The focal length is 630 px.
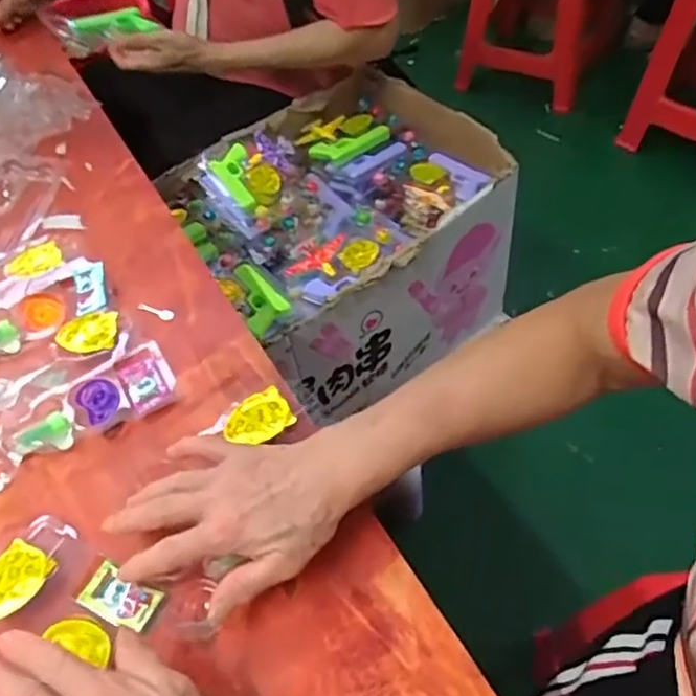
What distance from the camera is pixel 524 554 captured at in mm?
1078

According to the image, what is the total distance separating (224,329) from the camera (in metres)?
0.573

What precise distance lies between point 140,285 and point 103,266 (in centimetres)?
4.1

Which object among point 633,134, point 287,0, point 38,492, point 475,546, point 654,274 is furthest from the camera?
point 633,134

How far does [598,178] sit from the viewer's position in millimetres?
1761

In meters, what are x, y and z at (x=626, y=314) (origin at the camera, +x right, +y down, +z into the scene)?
(0.159, -0.020, 0.367)

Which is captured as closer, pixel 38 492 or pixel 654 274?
pixel 654 274

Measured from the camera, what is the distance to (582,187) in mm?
1753

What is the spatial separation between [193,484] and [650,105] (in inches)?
61.58

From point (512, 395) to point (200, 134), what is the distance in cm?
103.7

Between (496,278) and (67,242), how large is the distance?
0.617m

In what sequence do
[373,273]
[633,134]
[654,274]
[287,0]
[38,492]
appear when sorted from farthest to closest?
1. [633,134]
2. [287,0]
3. [373,273]
4. [38,492]
5. [654,274]

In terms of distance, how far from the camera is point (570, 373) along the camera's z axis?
0.415 meters

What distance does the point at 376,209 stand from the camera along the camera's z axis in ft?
3.121

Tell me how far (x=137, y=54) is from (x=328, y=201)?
0.345 m

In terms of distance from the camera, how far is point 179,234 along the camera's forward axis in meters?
0.642

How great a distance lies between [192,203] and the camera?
88.3 cm

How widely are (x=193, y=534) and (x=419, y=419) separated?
16.3cm

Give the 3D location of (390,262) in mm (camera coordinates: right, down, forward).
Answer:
(52, -104, 764)

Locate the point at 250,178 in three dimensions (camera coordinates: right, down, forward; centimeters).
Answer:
(-13.7, -24.0, 88.5)

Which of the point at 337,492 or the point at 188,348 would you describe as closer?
the point at 337,492

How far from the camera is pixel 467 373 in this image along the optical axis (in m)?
0.431

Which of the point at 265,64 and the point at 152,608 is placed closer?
the point at 152,608
